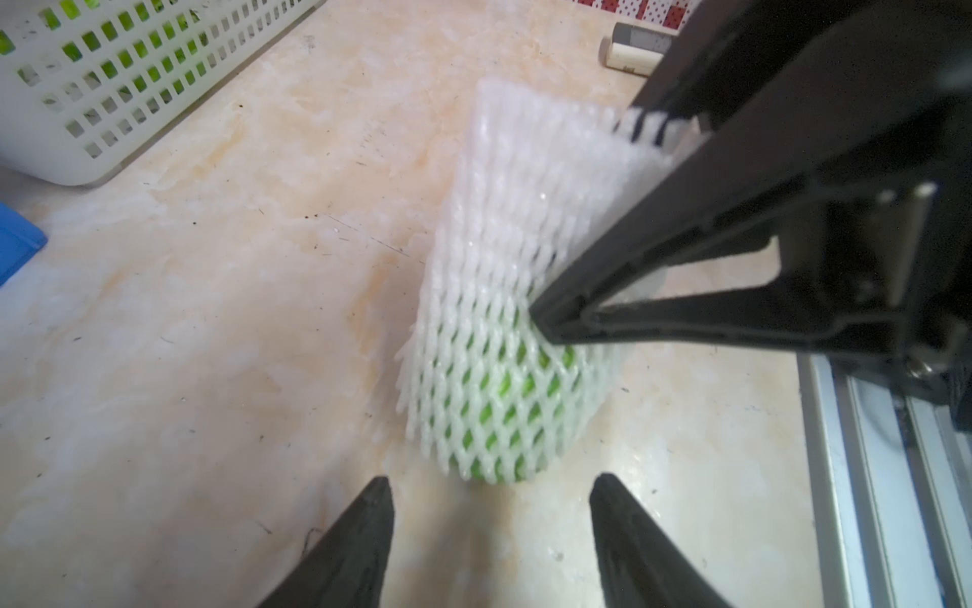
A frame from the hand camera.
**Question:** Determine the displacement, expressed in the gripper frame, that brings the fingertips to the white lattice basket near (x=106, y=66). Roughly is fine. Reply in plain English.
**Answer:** Move 20 centimeters left, 11 centimeters up and 15 centimeters forward.

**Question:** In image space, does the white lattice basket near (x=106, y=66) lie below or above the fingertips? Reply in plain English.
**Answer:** In the image, the white lattice basket near (x=106, y=66) is above the fingertips.

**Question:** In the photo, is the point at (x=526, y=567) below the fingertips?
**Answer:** Yes.

